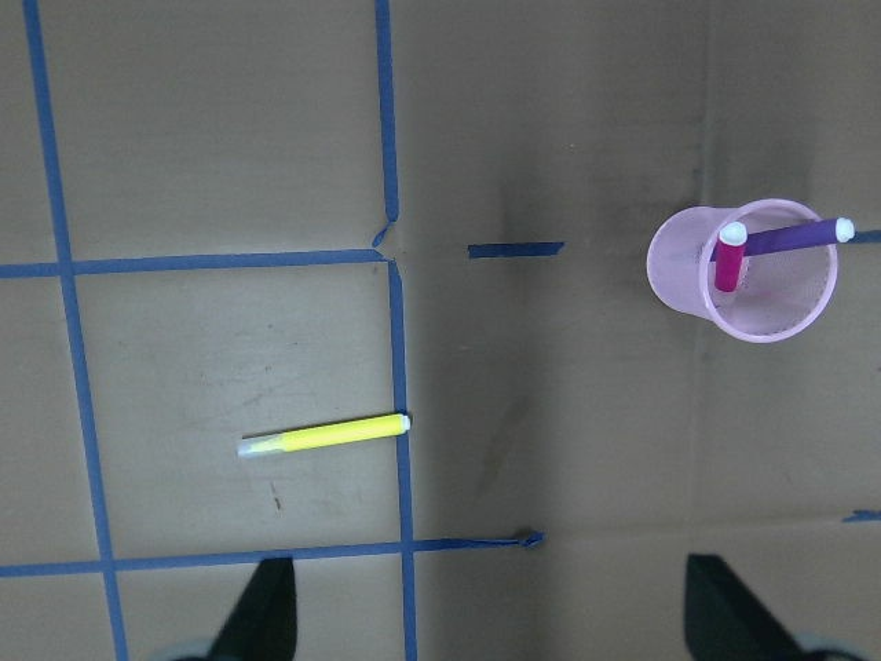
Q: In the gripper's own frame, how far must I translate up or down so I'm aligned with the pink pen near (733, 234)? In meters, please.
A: up by 0.093
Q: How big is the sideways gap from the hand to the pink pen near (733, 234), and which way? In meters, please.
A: right by 0.159
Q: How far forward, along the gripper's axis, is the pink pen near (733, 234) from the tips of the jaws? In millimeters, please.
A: 227
